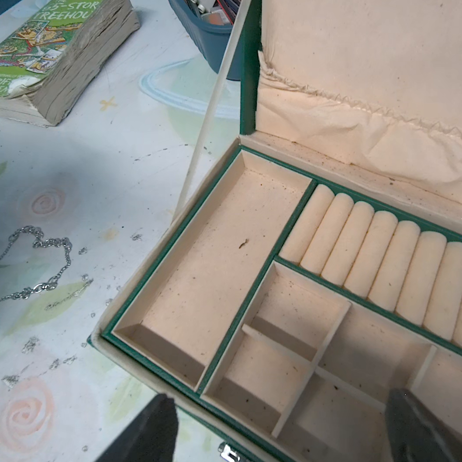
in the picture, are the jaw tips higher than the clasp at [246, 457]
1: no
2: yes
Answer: 2: yes
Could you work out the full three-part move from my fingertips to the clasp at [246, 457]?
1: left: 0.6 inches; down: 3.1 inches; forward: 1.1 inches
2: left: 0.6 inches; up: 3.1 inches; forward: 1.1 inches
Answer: 1: left: 0.6 inches; down: 3.1 inches; forward: 1.1 inches
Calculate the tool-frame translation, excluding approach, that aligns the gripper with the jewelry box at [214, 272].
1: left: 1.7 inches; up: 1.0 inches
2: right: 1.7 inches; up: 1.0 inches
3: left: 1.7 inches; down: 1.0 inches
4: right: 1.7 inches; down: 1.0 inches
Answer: 3: left: 1.7 inches; down: 1.0 inches
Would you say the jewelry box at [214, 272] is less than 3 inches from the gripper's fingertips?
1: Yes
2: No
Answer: 2: No
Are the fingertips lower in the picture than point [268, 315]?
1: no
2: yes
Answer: 2: yes
